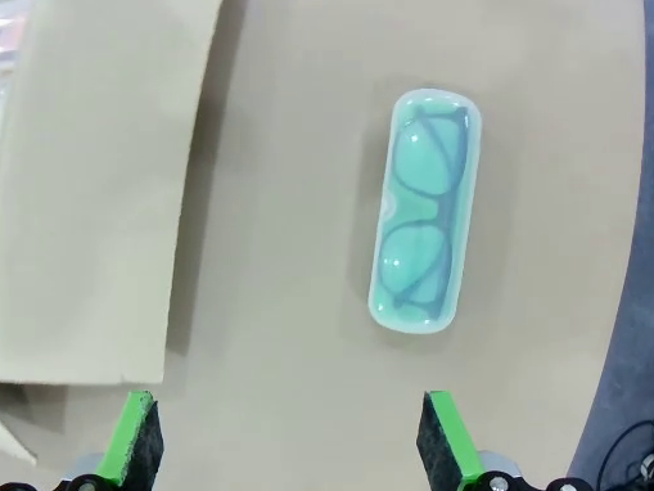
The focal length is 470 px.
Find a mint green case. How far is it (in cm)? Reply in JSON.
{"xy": [432, 160], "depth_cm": 29.2}
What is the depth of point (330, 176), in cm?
31.6
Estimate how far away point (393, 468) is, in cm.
35.0
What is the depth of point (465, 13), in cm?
29.2
